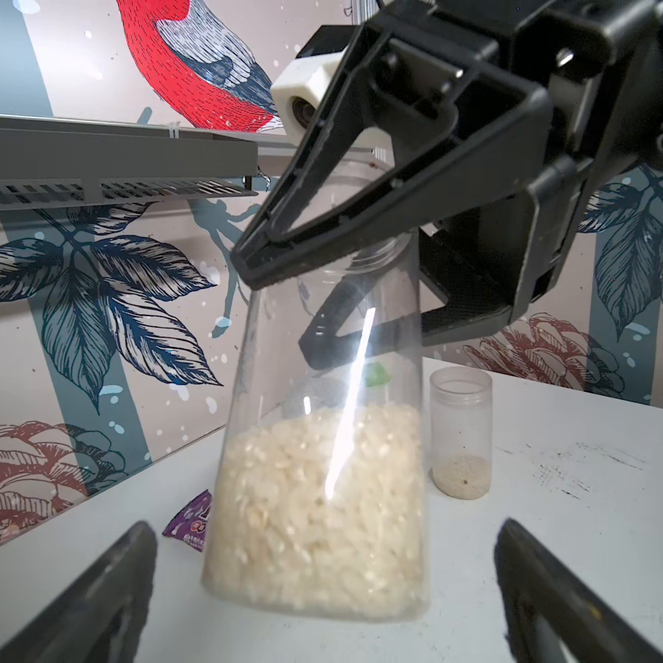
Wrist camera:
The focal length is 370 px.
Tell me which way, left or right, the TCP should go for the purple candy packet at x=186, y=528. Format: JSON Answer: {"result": "left"}
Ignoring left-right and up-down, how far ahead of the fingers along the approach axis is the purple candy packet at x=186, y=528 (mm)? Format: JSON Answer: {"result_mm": 197}
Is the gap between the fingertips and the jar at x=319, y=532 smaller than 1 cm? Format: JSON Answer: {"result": false}
